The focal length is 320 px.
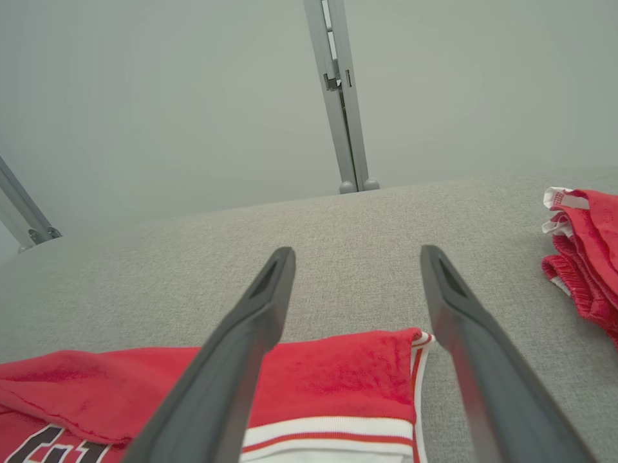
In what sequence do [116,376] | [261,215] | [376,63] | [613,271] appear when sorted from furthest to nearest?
[376,63] > [261,215] > [116,376] > [613,271]

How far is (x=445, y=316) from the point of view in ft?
0.259

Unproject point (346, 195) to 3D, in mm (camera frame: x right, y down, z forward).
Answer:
(57, -55, 487)

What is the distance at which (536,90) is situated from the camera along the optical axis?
0.624 meters

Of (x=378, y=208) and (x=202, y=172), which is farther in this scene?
(x=202, y=172)

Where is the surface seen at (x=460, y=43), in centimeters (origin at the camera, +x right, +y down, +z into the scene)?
(31.0, -38.7, 61.4)

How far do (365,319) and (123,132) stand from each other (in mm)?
886

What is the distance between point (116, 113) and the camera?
2.811 ft

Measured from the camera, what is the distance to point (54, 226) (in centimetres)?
112.4

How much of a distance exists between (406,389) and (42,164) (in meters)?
1.198

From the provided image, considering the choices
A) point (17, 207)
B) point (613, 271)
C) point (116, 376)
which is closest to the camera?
point (613, 271)

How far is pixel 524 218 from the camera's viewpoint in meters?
0.320

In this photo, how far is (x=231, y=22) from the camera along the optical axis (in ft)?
2.261

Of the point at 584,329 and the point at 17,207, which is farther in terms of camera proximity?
the point at 17,207

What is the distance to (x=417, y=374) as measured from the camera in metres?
0.202

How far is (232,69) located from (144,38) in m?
0.204

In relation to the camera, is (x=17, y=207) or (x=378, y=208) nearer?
(x=378, y=208)

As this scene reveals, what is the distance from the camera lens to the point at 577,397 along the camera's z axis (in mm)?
171

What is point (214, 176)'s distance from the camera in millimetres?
910

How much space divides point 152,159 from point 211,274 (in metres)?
0.674

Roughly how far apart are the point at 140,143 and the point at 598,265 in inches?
38.90

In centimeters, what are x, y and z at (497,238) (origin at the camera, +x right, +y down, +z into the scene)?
(19.0, 0.7, 30.1)

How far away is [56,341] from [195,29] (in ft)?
2.180
